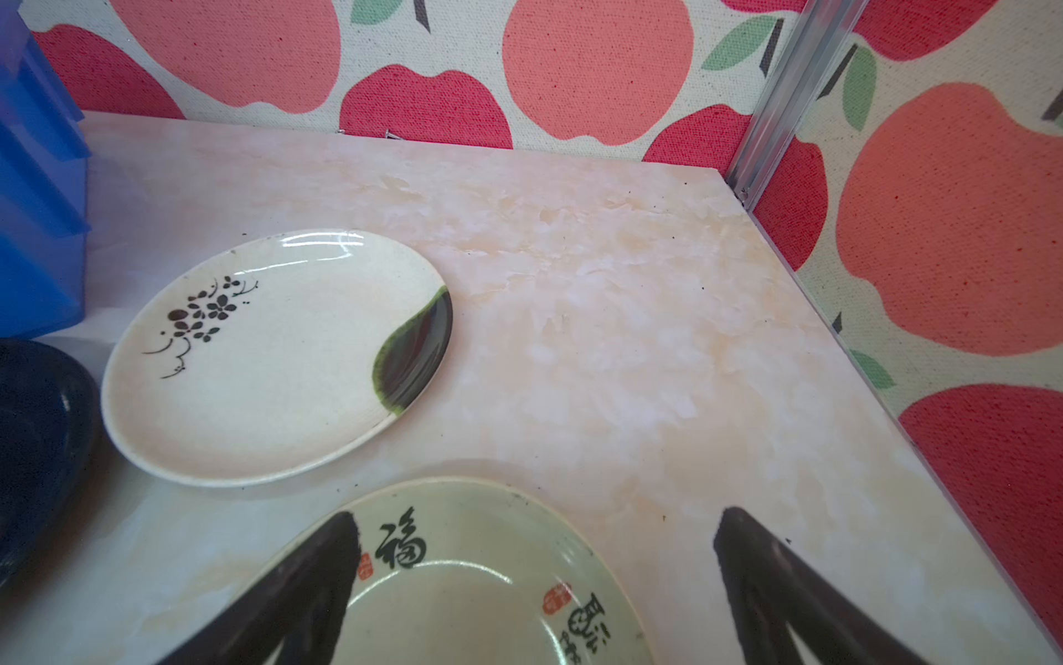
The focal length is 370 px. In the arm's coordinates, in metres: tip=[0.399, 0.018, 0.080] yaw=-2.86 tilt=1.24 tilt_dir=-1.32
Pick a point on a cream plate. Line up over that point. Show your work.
Cream plate: pixel (481, 583)
Going straight down, the gripper lands at: (514, 586)
Gap right in the picture ≈ -0.012 m
Gap up in the picture ≈ 0.000 m
Picture right, in the arm's axes = (cos(yaw), sin(yaw)) = (cos(-2.86), sin(-2.86)) = (-0.961, -0.278)
Picture up, in the arm's axes = (-sin(yaw), cos(yaw)) = (0.278, -0.961)
Move = gap right * picture right + gap up * picture up = -0.012 * (-0.961, -0.278) + 0.000 * (0.278, -0.961) = (0.012, 0.003) m
Target = tip + move = (0.399, 0.018) + (0.012, 0.003) = (0.411, 0.021) m
Length of the move = sqrt(0.012^2 + 0.003^2) = 0.012 m
Lined up before the move (within 0.02 m)? 0.012 < 0.02, so yes
